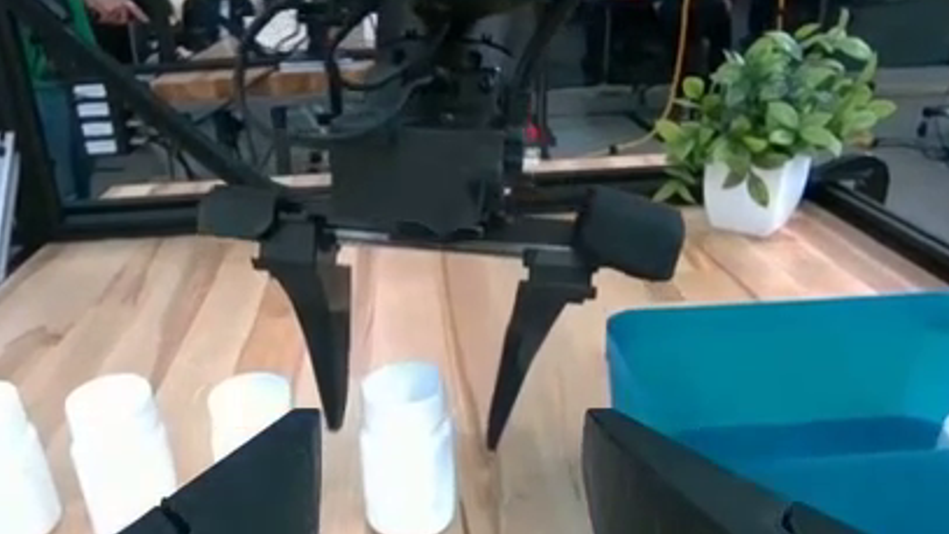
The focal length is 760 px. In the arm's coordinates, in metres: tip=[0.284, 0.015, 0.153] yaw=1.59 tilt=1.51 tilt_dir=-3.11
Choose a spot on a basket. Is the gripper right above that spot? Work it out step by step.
Basket: pixel (775, 399)
Spot straight below the gripper: below the image
Gap right in the image ≈ 0.170 m
Gap up in the image ≈ 0.251 m
Image right, in the arm's axes = (cos(yaw), sin(yaw)) = (cos(1.59), sin(1.59)) = (-0.019, 1.000)
Image up, in the arm's axes = (-sin(yaw), cos(yaw)) = (-1.000, -0.019)
Move = gap right * image right + gap up * image up = 0.170 * (-0.019, 1.000) + 0.251 * (-1.000, -0.019) = (-0.254, 0.165) m
Target = tip + move = (0.284, 0.015) + (-0.254, 0.165) = (0.030, 0.180) m
Distance to move = sqrt((-0.254)^2 + 0.165^2) = 0.303 m
Lined up (within 0.02 m)? 0.303 >= 0.02, so no
